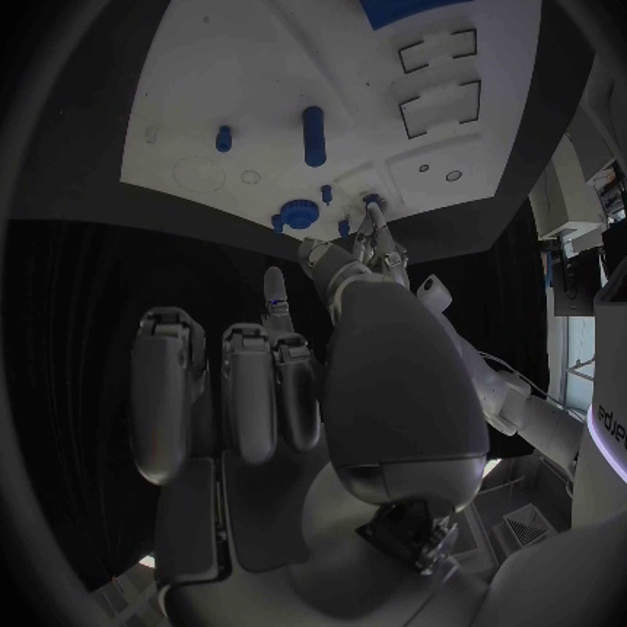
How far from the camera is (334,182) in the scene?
240mm

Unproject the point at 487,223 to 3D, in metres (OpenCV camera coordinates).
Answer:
(0.423, -0.175, 0.346)

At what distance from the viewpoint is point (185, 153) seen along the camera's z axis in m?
0.152

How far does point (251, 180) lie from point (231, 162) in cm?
3.8

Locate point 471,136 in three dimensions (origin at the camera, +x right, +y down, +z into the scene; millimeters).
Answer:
(166, -151, 134)

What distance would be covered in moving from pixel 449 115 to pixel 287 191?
205mm

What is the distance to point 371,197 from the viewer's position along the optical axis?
26.2 centimetres

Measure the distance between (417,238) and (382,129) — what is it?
1.216 feet

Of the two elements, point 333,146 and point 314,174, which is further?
point 314,174

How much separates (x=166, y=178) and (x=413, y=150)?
0.938 ft

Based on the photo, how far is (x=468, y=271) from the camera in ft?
3.964

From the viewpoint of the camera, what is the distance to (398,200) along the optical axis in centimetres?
27.7

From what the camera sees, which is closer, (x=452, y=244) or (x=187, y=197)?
(x=187, y=197)

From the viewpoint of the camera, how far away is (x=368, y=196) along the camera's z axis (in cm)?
26.2

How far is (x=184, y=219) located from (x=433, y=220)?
1.582 feet

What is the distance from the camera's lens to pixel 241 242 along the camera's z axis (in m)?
0.412

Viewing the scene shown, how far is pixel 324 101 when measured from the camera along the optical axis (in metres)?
0.115

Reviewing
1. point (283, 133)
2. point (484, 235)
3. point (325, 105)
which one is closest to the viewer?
point (325, 105)

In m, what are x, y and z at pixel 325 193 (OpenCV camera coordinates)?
(0.016, -0.130, 0.247)

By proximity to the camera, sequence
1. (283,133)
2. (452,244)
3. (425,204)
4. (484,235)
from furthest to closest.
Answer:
(452,244) > (484,235) > (425,204) > (283,133)

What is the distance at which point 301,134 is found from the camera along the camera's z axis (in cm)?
14.7

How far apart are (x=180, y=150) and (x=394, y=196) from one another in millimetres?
283

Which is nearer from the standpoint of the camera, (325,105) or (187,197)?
(325,105)
